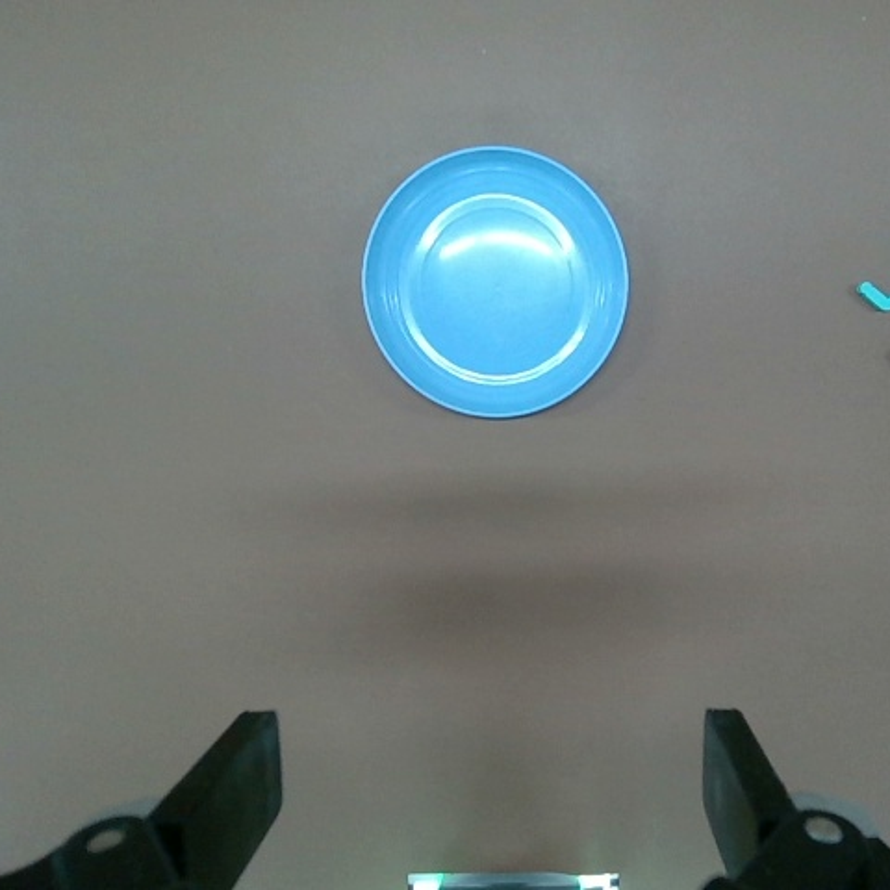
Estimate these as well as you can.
> For the gripper to line up with the blue plate near (494,277), what vertical move in the end effector's frame is needed, in m?
Approximately 0.163 m up.
> The blue plate near (494,277): how far in front of the fingers, along the direction the hand points, in m?
That'd be 0.406 m.
> The blue plate near (494,277) sits on which side of the fingers, left or right?
My answer: left.
